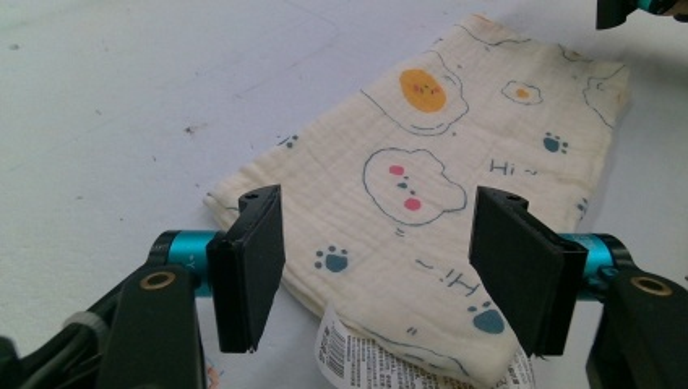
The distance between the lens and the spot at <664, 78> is 298 millimetres.
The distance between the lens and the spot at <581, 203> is 200 millimetres.
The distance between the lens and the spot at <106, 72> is 234 millimetres.
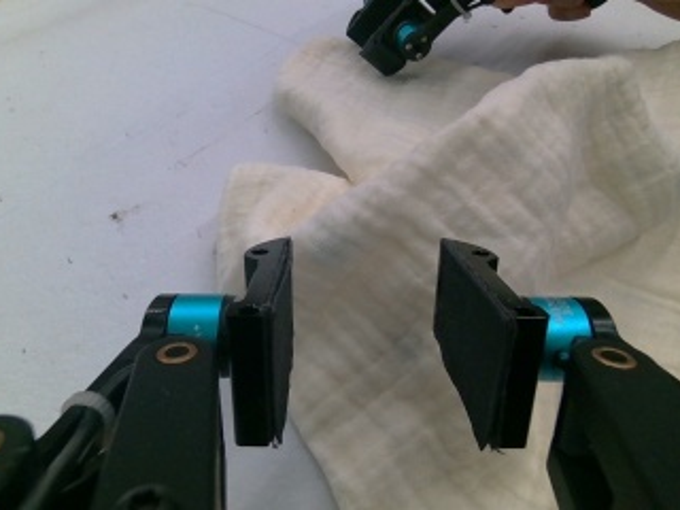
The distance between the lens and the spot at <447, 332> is 98 millimetres.
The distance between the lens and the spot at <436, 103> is 247 millimetres.
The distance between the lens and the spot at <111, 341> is 160 millimetres.
